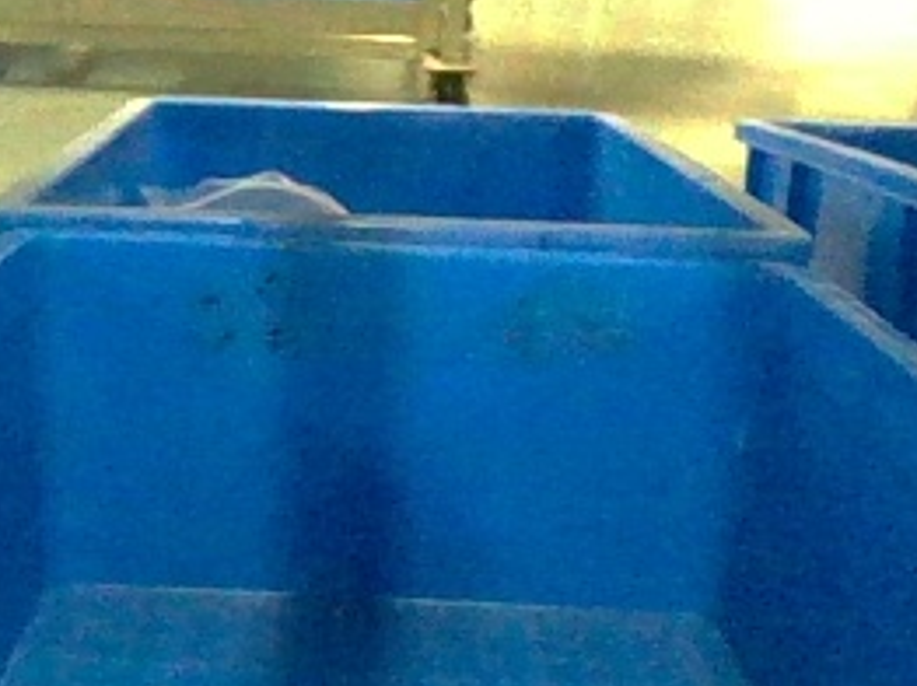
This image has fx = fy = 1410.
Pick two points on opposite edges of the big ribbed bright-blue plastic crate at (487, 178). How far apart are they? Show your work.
Physical size ~ 34.5 cm
Edges: (59, 161), (731, 188)
Apparent size = sqrt((731 - 59)**2 + (188 - 161)**2) = 673 px
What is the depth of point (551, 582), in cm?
61.5
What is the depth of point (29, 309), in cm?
55.7
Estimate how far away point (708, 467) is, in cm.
59.1
